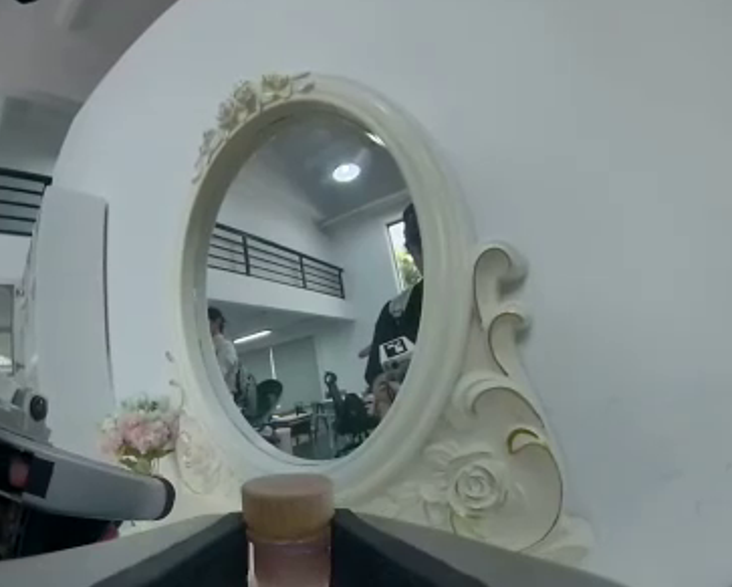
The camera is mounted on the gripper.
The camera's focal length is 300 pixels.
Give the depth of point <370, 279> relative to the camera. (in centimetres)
Somewhere near 43 centimetres.
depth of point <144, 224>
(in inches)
The camera is 30 inches from point <144, 224>.
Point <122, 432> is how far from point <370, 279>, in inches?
roughly 22 inches
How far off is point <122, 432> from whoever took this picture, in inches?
17 inches or so.
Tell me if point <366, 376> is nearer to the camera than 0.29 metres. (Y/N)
N
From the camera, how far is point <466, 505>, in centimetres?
About 26 centimetres from the camera.
